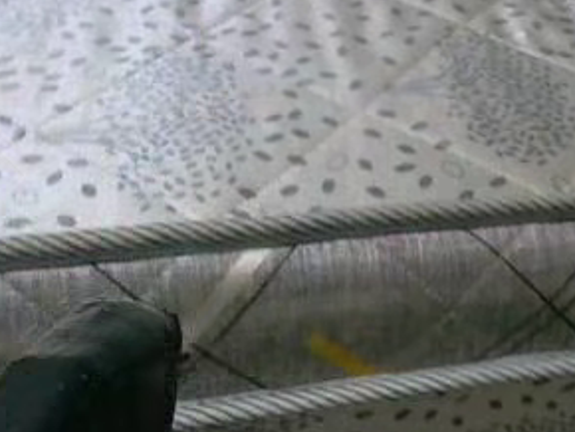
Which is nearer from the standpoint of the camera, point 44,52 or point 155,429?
point 155,429

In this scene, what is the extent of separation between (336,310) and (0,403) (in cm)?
24.6

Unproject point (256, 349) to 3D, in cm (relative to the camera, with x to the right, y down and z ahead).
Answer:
(-1.1, 5.2, 31.3)

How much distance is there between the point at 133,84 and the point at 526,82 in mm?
185

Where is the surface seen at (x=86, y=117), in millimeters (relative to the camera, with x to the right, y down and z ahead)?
(-85, -41, 363)

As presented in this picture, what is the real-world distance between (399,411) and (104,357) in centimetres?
27.3

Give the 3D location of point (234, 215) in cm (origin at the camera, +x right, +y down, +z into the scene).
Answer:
(-1.9, 0.0, 31.5)

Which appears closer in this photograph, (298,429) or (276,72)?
(298,429)

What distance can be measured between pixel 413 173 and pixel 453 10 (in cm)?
13.9

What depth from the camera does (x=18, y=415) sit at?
0.068m

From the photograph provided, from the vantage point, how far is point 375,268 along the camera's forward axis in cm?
31.2

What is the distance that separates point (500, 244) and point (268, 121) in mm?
116

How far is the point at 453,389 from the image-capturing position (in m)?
0.330

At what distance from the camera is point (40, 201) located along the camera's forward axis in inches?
12.78

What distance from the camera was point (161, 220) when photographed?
1.039 feet

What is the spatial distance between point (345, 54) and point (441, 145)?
8.0cm

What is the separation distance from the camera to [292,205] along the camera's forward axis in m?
0.326

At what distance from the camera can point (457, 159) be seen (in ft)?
1.137

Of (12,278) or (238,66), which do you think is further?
(238,66)

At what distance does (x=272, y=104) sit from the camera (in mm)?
373

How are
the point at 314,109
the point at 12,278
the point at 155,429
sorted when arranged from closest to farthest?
the point at 155,429 → the point at 12,278 → the point at 314,109

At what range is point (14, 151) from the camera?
0.346 meters

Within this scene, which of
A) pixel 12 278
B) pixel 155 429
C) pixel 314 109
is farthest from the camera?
pixel 314 109
